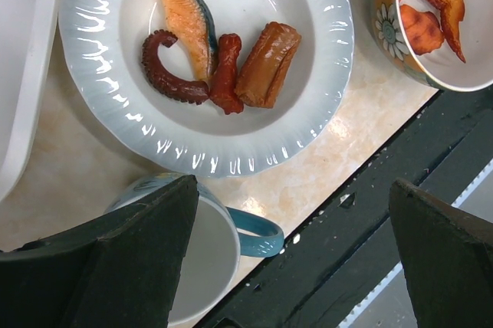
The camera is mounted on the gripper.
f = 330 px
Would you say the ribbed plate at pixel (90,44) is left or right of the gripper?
Left.
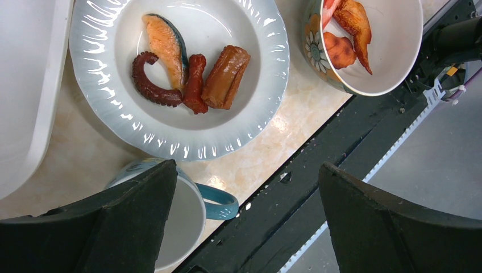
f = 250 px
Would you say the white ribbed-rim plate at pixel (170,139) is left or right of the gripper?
Left.
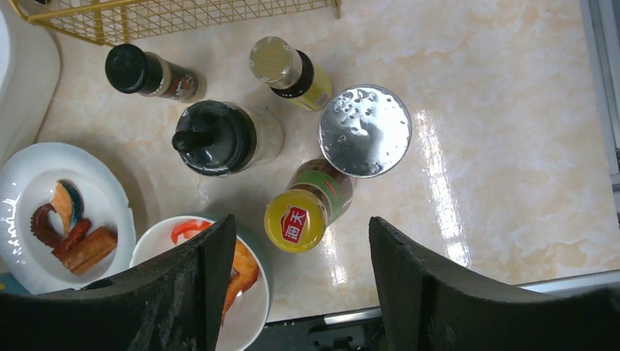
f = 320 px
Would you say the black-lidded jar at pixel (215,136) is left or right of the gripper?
Left.
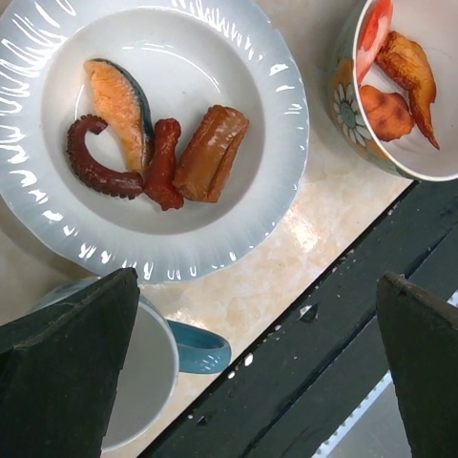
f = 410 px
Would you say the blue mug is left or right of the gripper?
Left.
